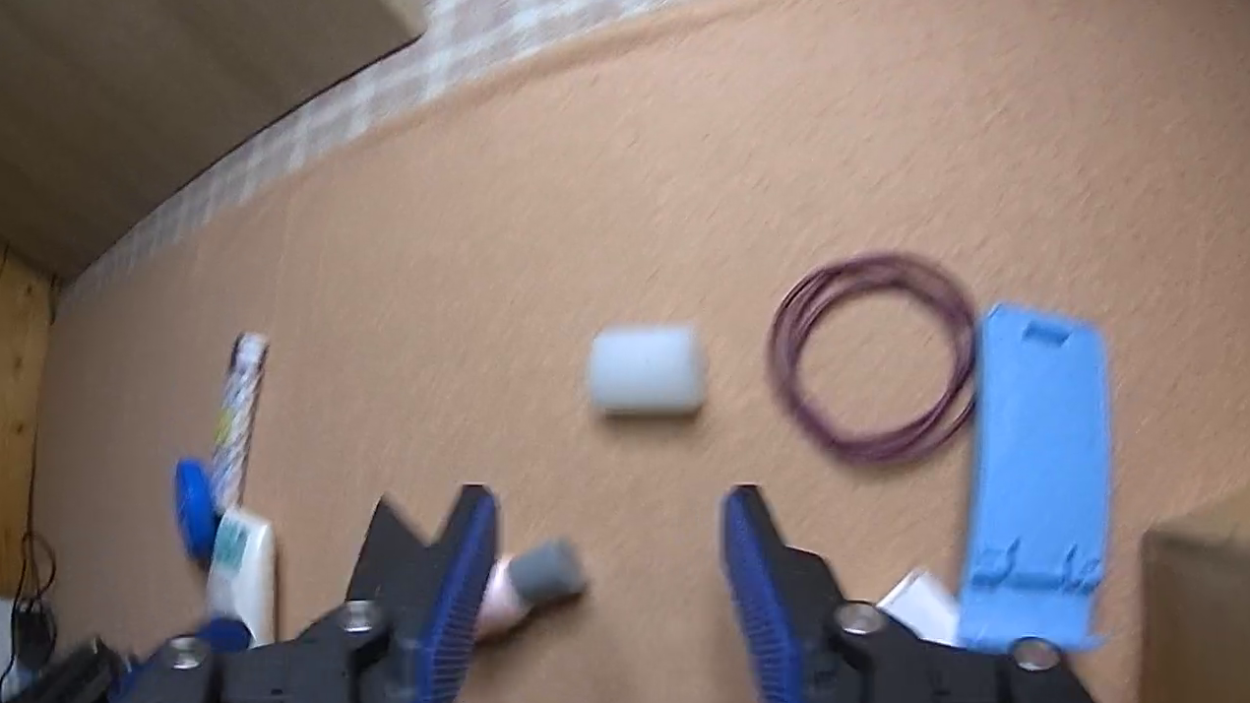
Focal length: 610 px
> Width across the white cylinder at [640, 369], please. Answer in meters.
Looks like 0.031 m.
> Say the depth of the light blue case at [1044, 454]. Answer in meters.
Maybe 0.106 m.
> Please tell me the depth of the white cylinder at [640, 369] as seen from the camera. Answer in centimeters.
The camera is 15.8 cm from the white cylinder at [640, 369].
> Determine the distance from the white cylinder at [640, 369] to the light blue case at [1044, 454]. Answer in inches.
It comes to 4.0 in.
